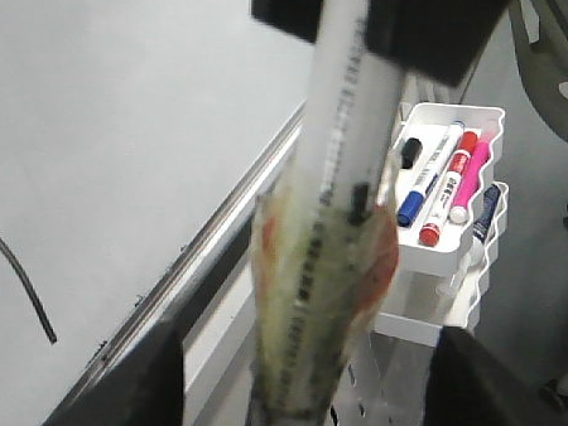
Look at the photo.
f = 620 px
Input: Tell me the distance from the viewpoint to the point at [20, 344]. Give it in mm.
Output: The point at [20, 344] sits 219 mm from the camera.
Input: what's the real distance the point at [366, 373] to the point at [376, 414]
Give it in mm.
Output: The Euclidean distance from the point at [366, 373] to the point at [376, 414] measures 59 mm.
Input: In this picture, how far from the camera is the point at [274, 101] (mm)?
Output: The distance from the camera to the point at [274, 101] is 355 mm.
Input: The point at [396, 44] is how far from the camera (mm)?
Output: The distance between the lens and the point at [396, 44] is 84 mm.
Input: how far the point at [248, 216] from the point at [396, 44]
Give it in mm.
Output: The straight-line distance between the point at [248, 216] and the point at [396, 44] is 250 mm.
